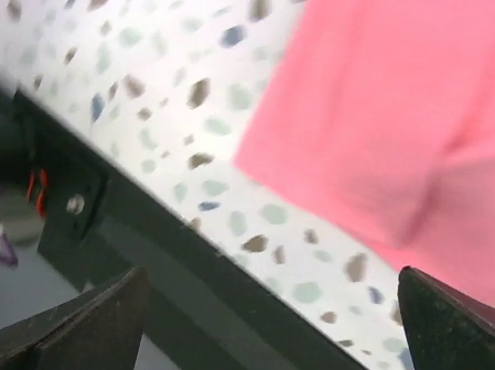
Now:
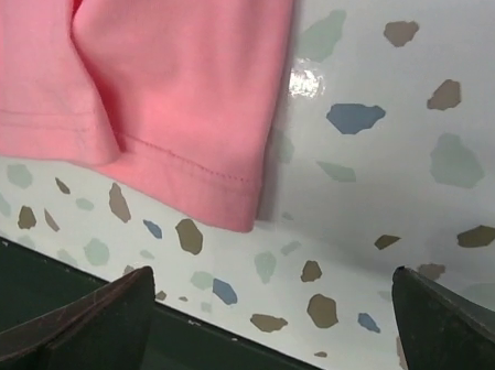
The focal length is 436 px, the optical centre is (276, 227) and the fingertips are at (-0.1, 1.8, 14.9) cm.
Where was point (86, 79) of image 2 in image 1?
[421, 196]
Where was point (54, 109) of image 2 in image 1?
[372, 197]
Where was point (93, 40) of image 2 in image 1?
[447, 176]
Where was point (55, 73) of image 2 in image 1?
[398, 180]
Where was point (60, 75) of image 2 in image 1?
[401, 183]
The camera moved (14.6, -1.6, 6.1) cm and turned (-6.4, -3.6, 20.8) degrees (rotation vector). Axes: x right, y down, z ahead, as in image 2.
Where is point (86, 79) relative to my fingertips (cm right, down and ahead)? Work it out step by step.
Same point in image 1: (421, 196)
Lens distortion: small
With the camera's turn undone = (421, 196) rotated by (6.4, 3.6, -20.8) degrees = (424, 89)
Disparity in x = 424 - 86 = 338 px
Pixels from centre = 424 - 276 = 148 px
Depth = (focal length × move right - pixels from centre × move ahead) / disparity = (436 × 14.6 - 148 × 6.1) / 338 = (6365.6 - 902.8) / 338 = 5462.8 / 338 = 16.2 cm
Right of the camera = (x - centre x) × depth / focal length = (86 - 276) × 16.2 / 436 = -7.1 cm
Down from the camera = (y - centre y) × depth / focal length = (79 - 227) × 16.2 / 436 = -5.5 cm
From the fingertips = (right, down, depth) - fingertips = (-7.1, -5.5, 16.2) - (-0.1, 1.8, 14.9) = (-7.0, -7.3, 1.3) cm
Would the fingertips close on that exact spot? no
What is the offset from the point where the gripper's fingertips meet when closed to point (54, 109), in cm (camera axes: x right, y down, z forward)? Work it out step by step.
Same point in image 1: (372, 197)
Lens distortion: small
With the camera's turn undone = (372, 197) rotated by (6.4, 3.6, -20.8) degrees = (376, 109)
Disparity in x = 376 - 54 = 322 px
Pixels from centre = 376 - 276 = 100 px
Depth = (focal length × move right - pixels from centre × move ahead) / disparity = (436 × 14.6 - 100 × 6.1) / 322 = (6365.6 - 610) / 322 = 5755.6 / 322 = 17.9 cm
Right of the camera = (x - centre x) × depth / focal length = (54 - 276) × 17.9 / 436 = -9.1 cm
Down from the camera = (y - centre y) × depth / focal length = (109 - 227) × 17.9 / 436 = -4.8 cm
From the fingertips = (right, down, depth) - fingertips = (-9.1, -4.8, 17.9) - (-0.1, 1.8, 14.9) = (-9.0, -6.6, 3.0) cm
Would the fingertips close on that exact spot? no
